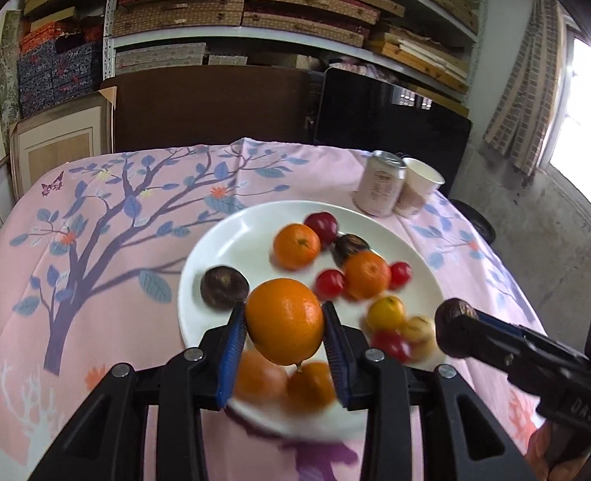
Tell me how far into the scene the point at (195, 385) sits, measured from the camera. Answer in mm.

approx. 63 mm

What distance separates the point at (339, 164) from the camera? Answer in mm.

approx. 480 mm

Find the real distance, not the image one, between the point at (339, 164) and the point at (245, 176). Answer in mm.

approx. 202 mm

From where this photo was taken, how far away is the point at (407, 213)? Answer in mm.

approx. 379 mm

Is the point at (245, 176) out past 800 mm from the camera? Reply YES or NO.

NO

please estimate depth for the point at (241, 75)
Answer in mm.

approx. 813 mm

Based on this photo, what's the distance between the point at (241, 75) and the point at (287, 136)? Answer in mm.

approx. 341 mm

